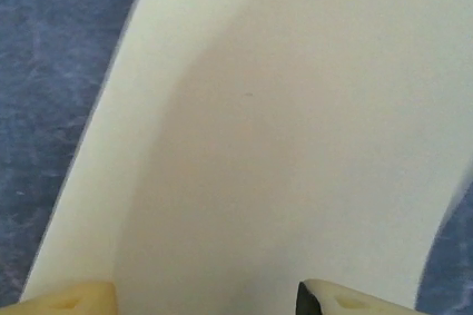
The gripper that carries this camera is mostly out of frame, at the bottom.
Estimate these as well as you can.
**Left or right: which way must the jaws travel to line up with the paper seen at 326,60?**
right

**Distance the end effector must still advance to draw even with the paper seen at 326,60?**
approx. 3.9 cm

